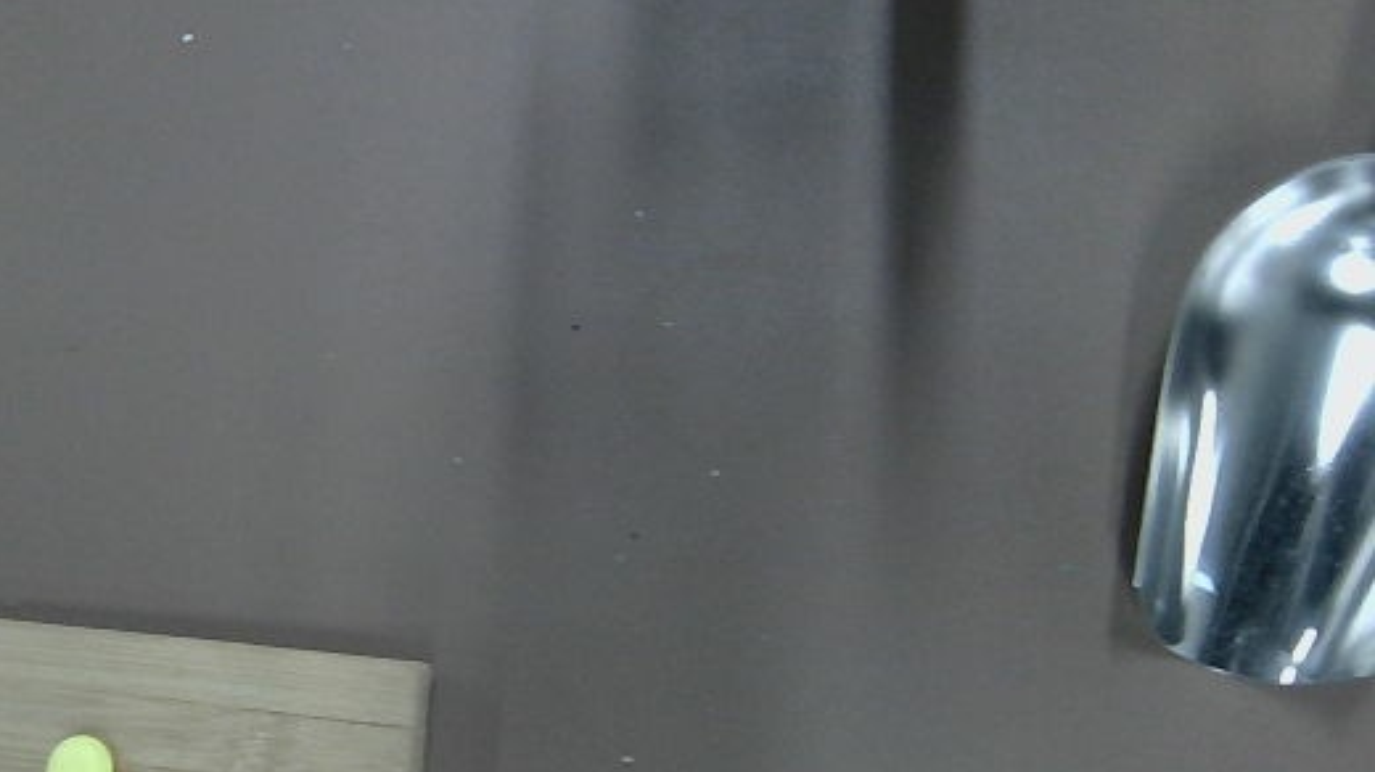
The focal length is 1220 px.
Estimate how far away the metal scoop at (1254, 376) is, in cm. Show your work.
Actual size ≈ 13.1 cm
Edges: (1254, 202), (1254, 678)
Apparent size = 678 − 202 = 476 px
Depth = focal length × actual size / apparent size = 1220 × 13.1 / 476 = 33.6 cm
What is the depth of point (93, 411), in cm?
42.8
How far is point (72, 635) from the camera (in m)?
0.408
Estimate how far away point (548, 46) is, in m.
0.416
